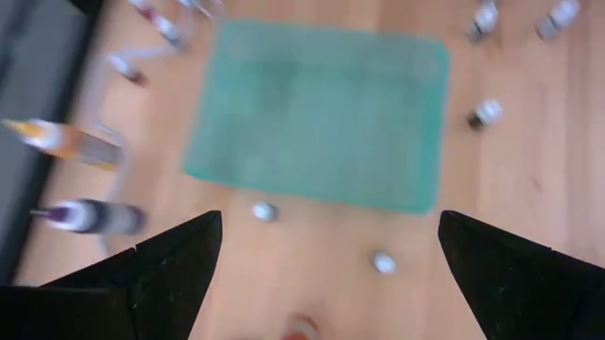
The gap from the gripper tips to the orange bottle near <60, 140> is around 329 mm.
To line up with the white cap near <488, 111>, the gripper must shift right.
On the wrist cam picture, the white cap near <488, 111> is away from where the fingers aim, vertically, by 6 mm up.
